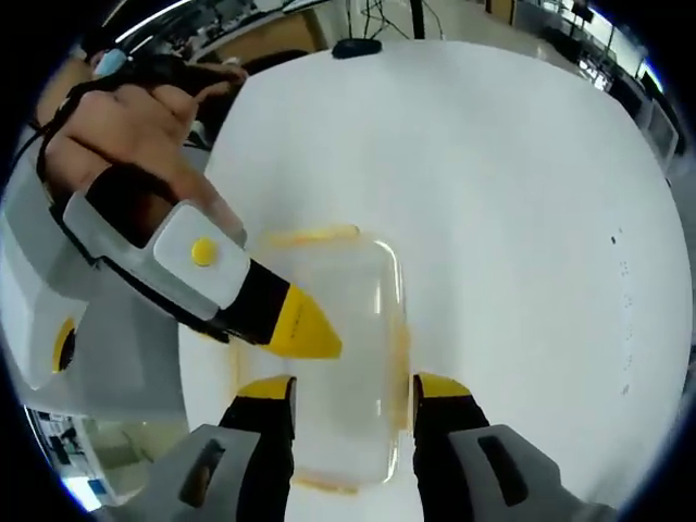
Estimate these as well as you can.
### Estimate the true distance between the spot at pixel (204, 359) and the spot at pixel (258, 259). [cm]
About 14.2 centimeters

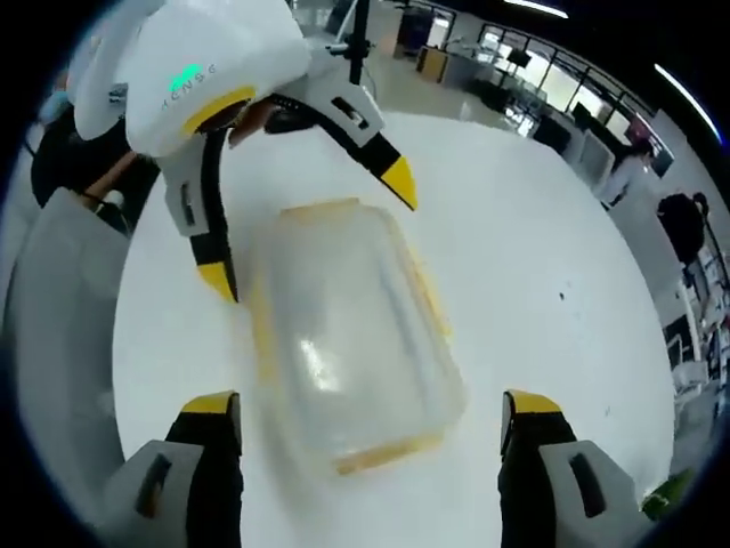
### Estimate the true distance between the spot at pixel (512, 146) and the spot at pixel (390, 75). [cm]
About 363.7 centimeters

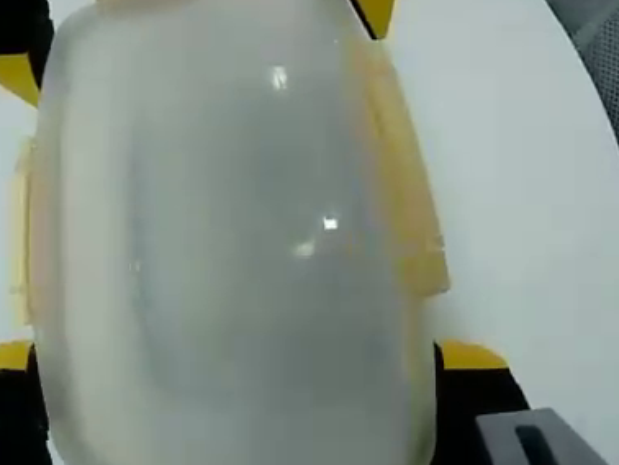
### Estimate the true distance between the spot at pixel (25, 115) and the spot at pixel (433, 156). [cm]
About 25.6 centimeters

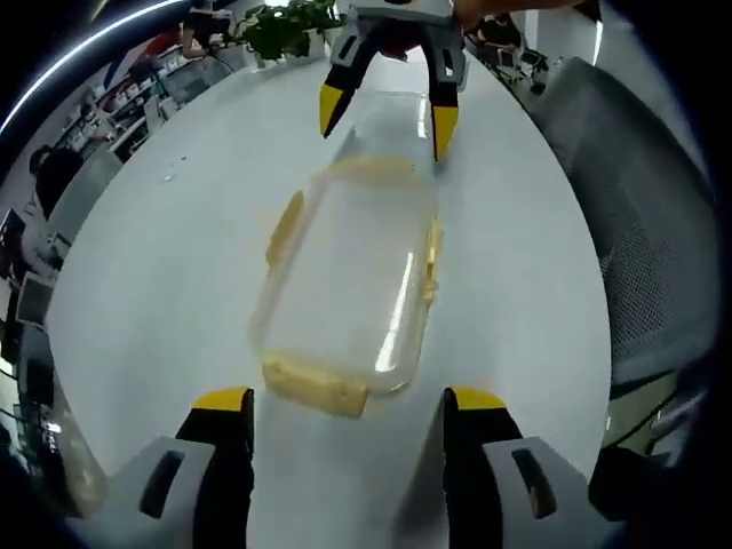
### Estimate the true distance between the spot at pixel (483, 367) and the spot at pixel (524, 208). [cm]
About 14.8 centimeters

